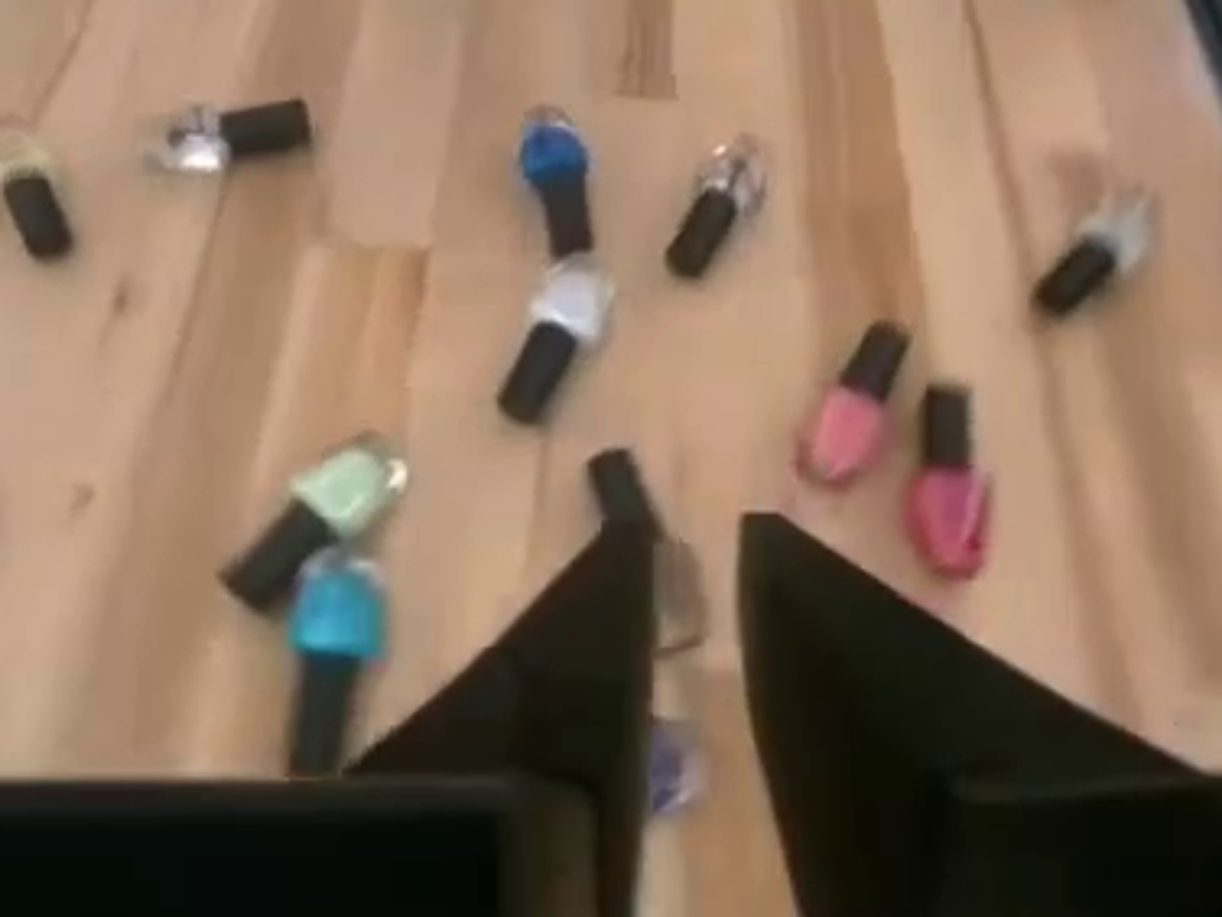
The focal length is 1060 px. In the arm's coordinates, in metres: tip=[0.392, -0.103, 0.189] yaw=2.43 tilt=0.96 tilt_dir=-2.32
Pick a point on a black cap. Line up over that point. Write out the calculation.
Black cap: pixel (300, 538)
Going straight down, the gripper lands at: (607, 869)
Gap right in the image ≈ -0.092 m
Gap up in the image ≈ 0.085 m
Image right, in the arm's axes = (cos(yaw), sin(yaw)) = (cos(2.43), sin(2.43)) = (-0.757, 0.653)
Image up, in the arm's axes = (-sin(yaw), cos(yaw)) = (-0.653, -0.757)
Move = gap right · image right + gap up · image up = -0.092 · (-0.757, 0.653) + 0.085 · (-0.653, -0.757) = (0.014, -0.124) m
Goal = tip + move = (0.392, -0.103) + (0.014, -0.124) = (0.406, -0.227) m
Length of the move = √(0.014² + (-0.124)²) = 0.125 m
Lined up to begin with (within 0.02 m)? 0.125 ≥ 0.02, so no
